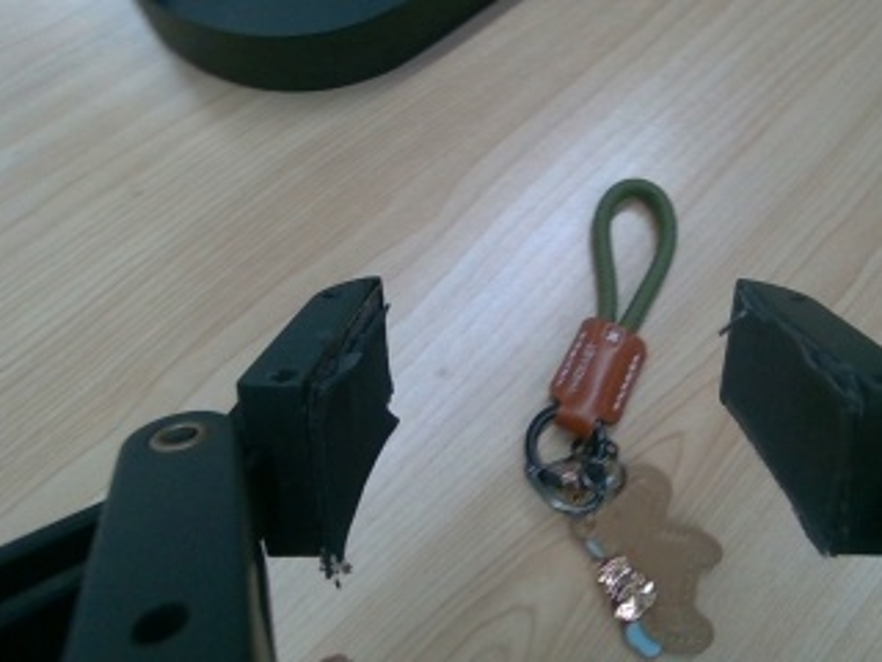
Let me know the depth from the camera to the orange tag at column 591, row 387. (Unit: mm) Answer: Estimated at 203 mm.
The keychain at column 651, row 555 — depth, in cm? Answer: That's 19.5 cm.
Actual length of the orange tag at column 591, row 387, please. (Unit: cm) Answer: That's around 3.9 cm.
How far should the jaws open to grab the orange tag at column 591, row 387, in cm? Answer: 2.4 cm or so.
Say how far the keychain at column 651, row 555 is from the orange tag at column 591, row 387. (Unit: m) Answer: My estimate is 0.058 m.
